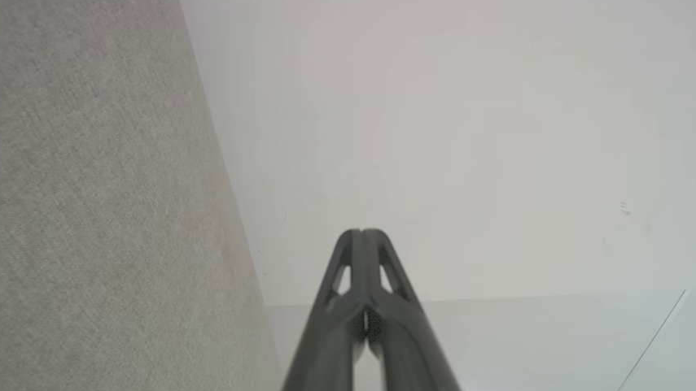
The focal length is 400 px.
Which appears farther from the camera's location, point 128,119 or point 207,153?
point 207,153

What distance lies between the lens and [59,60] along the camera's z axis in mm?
193

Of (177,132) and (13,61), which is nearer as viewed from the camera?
(13,61)

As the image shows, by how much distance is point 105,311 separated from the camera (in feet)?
0.70

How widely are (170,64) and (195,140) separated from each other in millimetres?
61

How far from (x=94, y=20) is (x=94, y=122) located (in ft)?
0.19

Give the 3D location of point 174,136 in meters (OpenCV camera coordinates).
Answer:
(-0.127, -0.043, 0.296)

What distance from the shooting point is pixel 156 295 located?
0.26 meters

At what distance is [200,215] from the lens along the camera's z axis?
0.33 meters

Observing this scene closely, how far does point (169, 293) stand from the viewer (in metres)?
0.27

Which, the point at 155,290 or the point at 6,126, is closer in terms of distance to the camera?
the point at 6,126

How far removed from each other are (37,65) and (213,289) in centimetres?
21.9

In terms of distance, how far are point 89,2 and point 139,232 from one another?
0.436 ft

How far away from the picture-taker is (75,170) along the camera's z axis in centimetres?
20.0

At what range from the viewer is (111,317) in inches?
8.59

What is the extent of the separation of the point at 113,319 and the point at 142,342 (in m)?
0.03

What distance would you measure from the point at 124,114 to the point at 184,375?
0.18m

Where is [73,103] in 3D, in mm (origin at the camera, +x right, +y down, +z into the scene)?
(-137, -46, 201)

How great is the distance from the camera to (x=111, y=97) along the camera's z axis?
0.751 feet

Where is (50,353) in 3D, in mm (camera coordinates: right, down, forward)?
(-132, 70, 181)

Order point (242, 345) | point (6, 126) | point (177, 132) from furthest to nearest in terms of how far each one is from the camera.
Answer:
point (242, 345) > point (177, 132) > point (6, 126)

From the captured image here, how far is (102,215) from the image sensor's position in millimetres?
217

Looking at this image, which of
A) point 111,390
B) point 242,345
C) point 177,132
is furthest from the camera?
point 242,345
